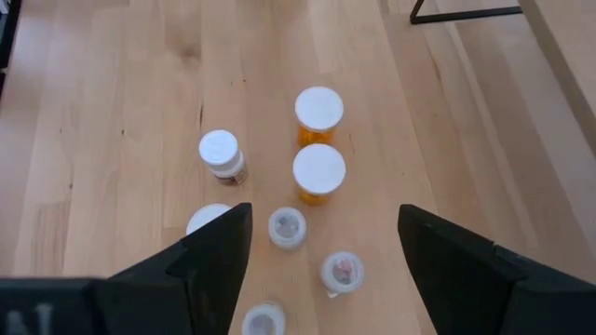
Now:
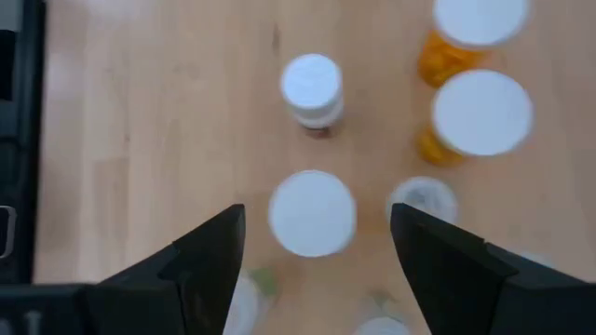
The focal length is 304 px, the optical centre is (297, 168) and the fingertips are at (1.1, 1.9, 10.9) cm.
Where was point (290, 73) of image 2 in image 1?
[204, 140]
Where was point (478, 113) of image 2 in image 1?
[316, 168]
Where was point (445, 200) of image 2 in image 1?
[300, 223]
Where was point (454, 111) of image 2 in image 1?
[304, 165]
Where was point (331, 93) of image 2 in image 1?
[232, 155]
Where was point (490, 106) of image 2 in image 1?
[323, 164]
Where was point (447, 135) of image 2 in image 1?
[299, 181]
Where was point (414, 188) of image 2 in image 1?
[281, 215]
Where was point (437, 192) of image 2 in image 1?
[295, 217]
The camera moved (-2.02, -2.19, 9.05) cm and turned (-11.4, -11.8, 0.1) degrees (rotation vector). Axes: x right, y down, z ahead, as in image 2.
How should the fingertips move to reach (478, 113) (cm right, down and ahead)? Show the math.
Match in image 1: (316, 168)
Lens distortion: small
With the camera's turn undone = (316, 168) rotated by (11.4, 11.8, -0.1) degrees = (382, 105)
Disparity in x = 382 - 478 = -96 px
Pixels from centre = 382 - 297 = 85 px
Depth = (focal length * move right - pixels from centre * move ahead) / disparity = (304 * (-2.02) - 85 * 9.05) / (-96) = (-614.08 - 769.25) / (-96) = -1383.33 / (-96) = 14.4 cm
Right of the camera = (x - centre x) * depth / focal length = (478 - 297) * 14.4 / 304 = 8.6 cm
Down from the camera = (y - centre y) * depth / focal length = (113 - 168) * 14.4 / 304 = -2.6 cm
From the fingertips = (right, down, depth) - fingertips = (8.6, -2.6, 14.4) - (1.1, 1.9, 10.9) = (7.5, -4.5, 3.5) cm
If I closed now, would that point be between the fingertips? no
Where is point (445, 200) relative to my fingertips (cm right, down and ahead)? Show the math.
Match in image 1: (300, 223)
Lens distortion: small
With the camera's turn undone = (300, 223) rotated by (11.4, 11.8, -0.1) degrees = (363, 162)
Disparity in x = 363 - 445 = -82 px
Pixels from centre = 363 - 297 = 66 px
Depth = (focal length * move right - pixels from centre * move ahead) / disparity = (304 * (-2.02) - 66 * 9.05) / (-82) = (-614.08 - 597.3) / (-82) = -1211.38 / (-82) = 14.8 cm
Right of the camera = (x - centre x) * depth / focal length = (445 - 297) * 14.8 / 304 = 7.2 cm
Down from the camera = (y - centre y) * depth / focal length = (200 - 168) * 14.8 / 304 = 1.6 cm
From the fingertips = (right, down, depth) - fingertips = (7.2, 1.6, 14.8) - (1.1, 1.9, 10.9) = (6.1, -0.3, 3.9) cm
If I closed now, would that point be between the fingertips? no
